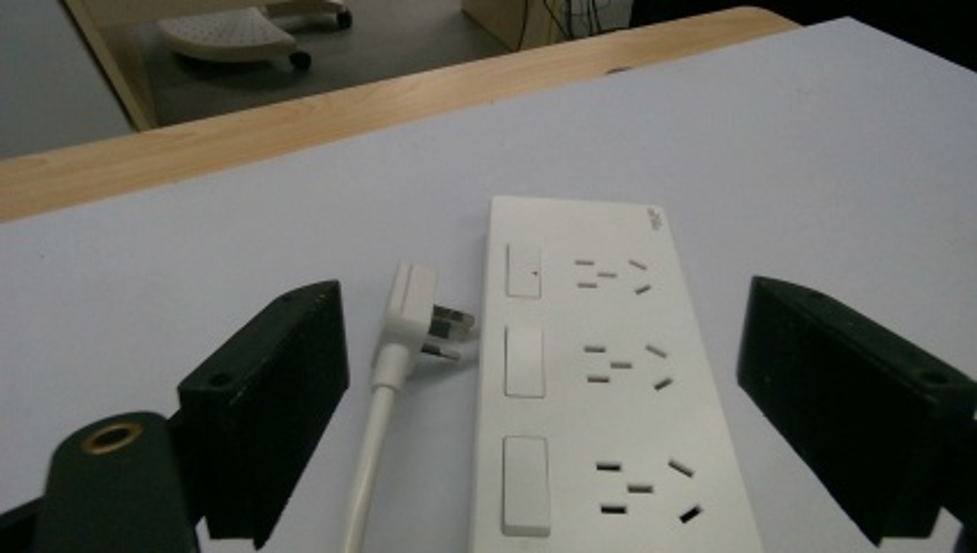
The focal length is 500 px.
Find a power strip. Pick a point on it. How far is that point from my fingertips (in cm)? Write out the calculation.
Where the fingertips would meet: at (531, 309), depth ≈ 11.4 cm
Power strip: at (609, 471), depth ≈ 15.6 cm
Forward = object depth − fingertip depth = 15.6 − 11.4 = 4.2 cm
Right of the fingertips ≈ 2.8 cm
Down from the fingertips ≈ 5.3 cm
Distance = √(forward² + right² + down²) = √(4.2² + 2.8² + 5.3²) = 7.3 cm
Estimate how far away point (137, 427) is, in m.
0.062
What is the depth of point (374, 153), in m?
0.299
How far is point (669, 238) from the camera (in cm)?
22.8
